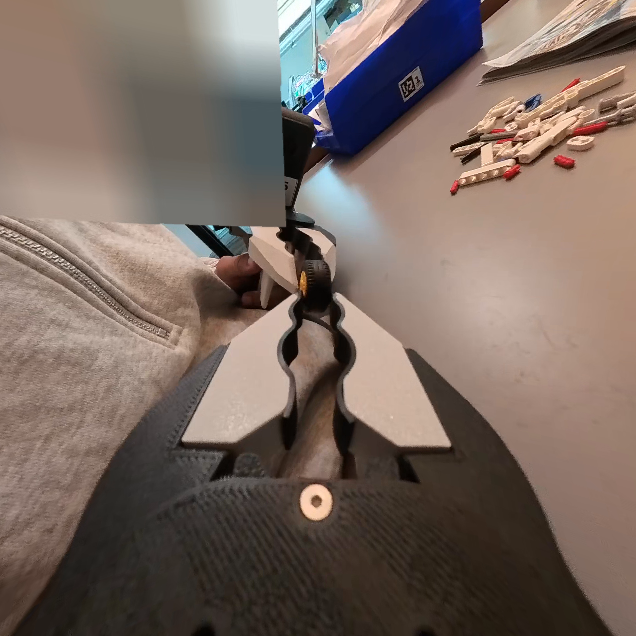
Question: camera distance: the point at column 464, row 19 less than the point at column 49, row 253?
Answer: No

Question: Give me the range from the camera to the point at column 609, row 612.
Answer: 0.069 metres

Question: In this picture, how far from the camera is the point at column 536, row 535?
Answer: 0.049 metres

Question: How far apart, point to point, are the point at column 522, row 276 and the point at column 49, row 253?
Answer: 0.243 metres

